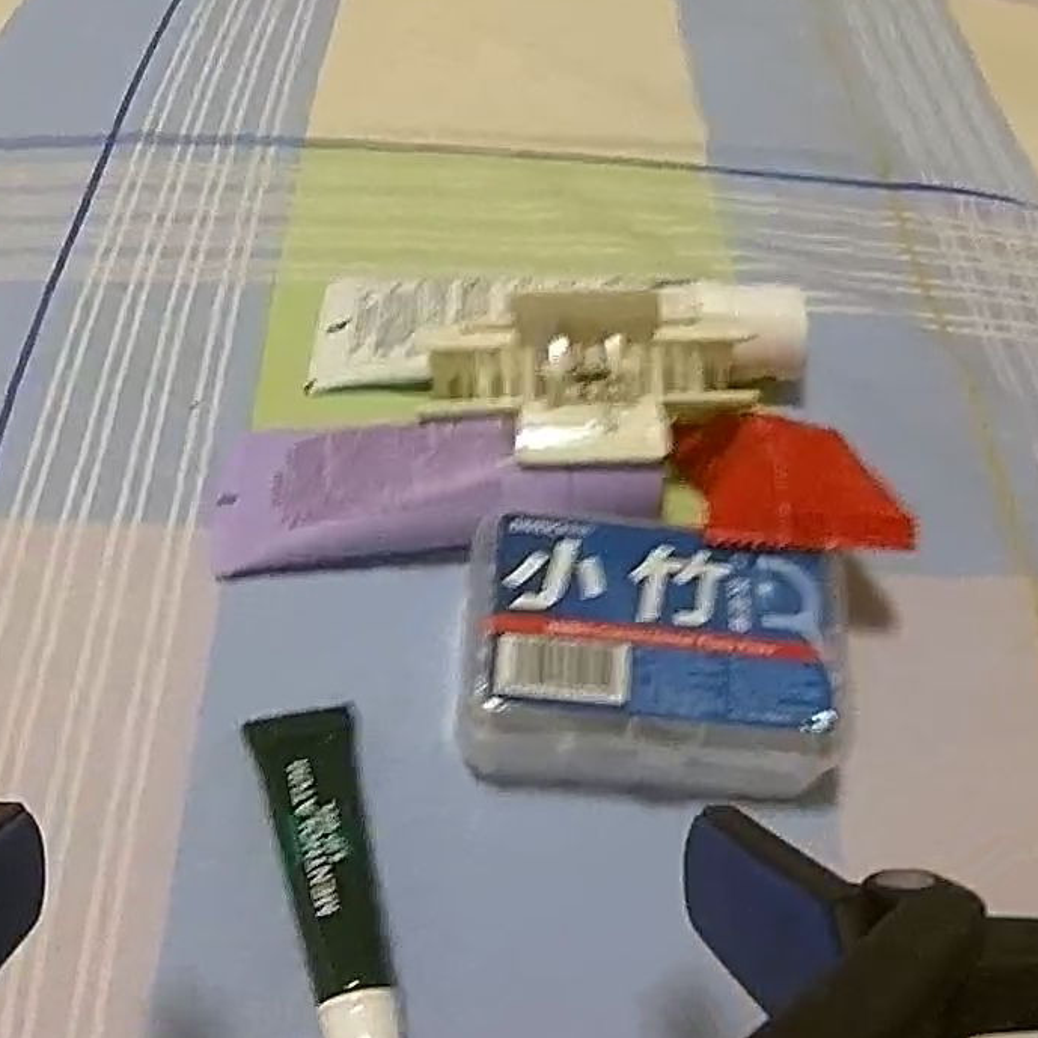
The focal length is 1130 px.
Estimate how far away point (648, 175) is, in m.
0.379
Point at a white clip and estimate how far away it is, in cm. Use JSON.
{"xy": [580, 378], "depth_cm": 26.5}
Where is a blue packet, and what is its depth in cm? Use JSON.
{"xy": [656, 665], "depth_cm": 23.2}
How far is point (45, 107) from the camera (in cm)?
41.1
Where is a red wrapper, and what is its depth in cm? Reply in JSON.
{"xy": [799, 487], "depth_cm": 25.0}
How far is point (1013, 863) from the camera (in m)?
0.231
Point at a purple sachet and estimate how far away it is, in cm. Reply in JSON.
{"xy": [392, 499], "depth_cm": 27.7}
